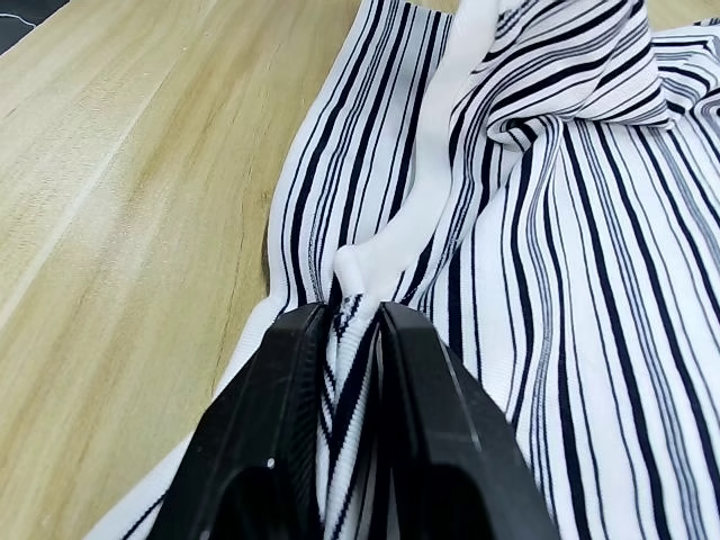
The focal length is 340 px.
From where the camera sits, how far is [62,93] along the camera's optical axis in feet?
0.54

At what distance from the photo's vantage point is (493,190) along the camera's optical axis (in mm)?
144

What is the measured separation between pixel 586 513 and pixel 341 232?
110 mm

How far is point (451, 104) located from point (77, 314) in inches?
6.39

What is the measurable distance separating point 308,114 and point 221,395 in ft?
0.50

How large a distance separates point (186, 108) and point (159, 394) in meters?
0.14

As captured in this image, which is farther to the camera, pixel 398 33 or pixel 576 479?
pixel 398 33

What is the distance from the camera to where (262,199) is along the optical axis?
0.14 m

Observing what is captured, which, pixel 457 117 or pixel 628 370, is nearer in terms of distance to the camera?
pixel 628 370

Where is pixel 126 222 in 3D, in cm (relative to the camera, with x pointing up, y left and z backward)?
(2.5, 8.6, -12.7)

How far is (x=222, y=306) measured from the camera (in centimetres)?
11.2

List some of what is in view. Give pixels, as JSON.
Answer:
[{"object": "white ribbed band", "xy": [433, 135]}]

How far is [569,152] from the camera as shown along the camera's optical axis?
0.519 feet

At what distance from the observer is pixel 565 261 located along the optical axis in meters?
0.13

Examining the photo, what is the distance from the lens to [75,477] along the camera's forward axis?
0.275ft

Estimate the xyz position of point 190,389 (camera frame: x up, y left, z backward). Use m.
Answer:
(-0.028, 0.047, -0.097)

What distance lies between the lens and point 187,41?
199 millimetres

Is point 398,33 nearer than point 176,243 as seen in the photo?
No
